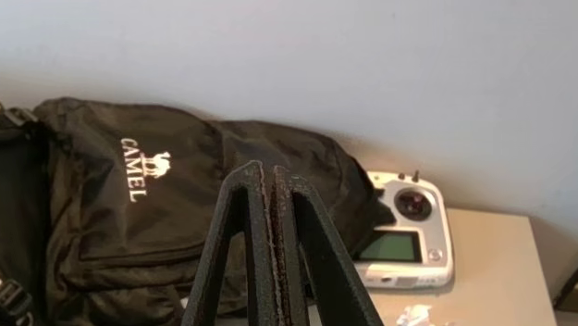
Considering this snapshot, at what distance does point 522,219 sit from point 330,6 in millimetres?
415

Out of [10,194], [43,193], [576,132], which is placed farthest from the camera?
[576,132]

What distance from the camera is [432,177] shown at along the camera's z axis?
81.7 centimetres

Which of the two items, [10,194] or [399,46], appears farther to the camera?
[399,46]

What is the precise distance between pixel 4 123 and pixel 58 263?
0.170 meters

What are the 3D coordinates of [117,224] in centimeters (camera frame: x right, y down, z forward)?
(-18.1, 6.5, 61.5)

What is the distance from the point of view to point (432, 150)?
783mm

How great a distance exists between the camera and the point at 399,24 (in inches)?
25.92

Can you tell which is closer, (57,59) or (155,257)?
(155,257)

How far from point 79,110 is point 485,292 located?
53.5 centimetres

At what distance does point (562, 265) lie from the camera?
3.076ft

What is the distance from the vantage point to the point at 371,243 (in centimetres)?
72.5

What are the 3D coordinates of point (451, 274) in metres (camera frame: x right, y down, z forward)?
(0.198, 0.139, 0.761)

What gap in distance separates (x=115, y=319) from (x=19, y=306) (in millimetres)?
121

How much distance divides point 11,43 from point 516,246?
0.679 meters

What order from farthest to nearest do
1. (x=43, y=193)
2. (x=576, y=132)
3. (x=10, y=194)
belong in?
(x=576, y=132) → (x=43, y=193) → (x=10, y=194)

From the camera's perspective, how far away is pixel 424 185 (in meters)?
0.788

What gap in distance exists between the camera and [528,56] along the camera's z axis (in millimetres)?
684

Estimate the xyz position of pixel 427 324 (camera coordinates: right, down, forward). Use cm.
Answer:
(15.4, 18.3, 68.7)

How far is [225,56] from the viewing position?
690mm

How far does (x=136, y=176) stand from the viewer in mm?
639

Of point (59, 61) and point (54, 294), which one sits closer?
point (54, 294)

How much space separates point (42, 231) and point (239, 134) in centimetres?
25.6
